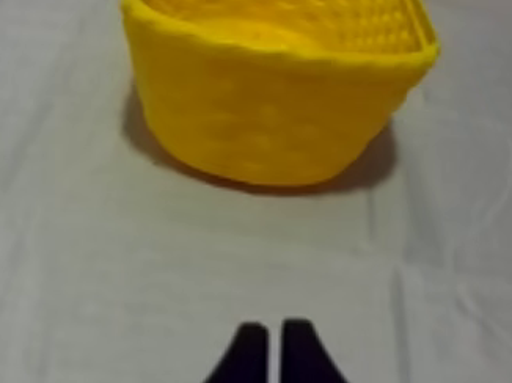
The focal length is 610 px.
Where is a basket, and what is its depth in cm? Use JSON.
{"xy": [280, 51], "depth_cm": 28.2}
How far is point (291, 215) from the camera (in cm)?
36.0
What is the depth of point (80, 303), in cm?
28.9
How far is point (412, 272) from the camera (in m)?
0.354
